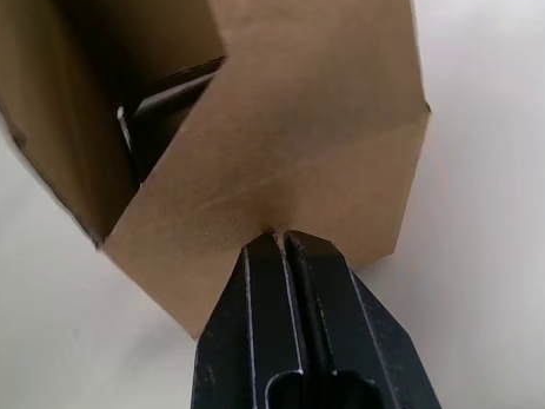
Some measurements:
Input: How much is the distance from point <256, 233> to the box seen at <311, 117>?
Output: 0.027m
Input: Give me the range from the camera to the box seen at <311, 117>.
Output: 0.084m
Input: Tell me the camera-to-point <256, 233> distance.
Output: 0.096m
